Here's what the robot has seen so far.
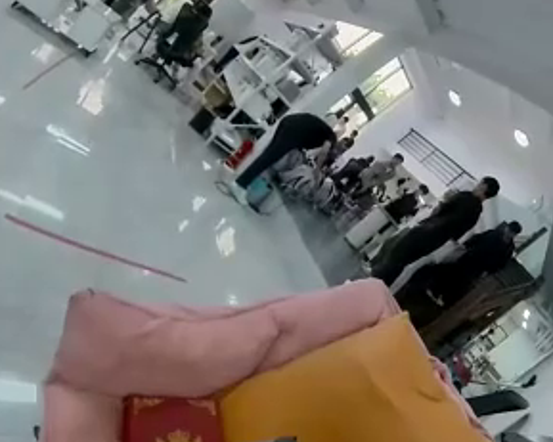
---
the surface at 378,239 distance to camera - 4.20 m
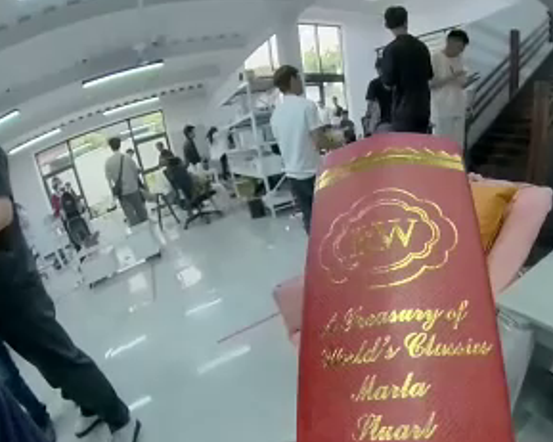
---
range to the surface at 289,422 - 1.09 m
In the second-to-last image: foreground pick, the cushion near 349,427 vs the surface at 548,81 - The cushion near 349,427
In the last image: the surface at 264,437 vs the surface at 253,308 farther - The surface at 253,308
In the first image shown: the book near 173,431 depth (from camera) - 0.47 m
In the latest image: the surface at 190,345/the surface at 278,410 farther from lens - The surface at 190,345
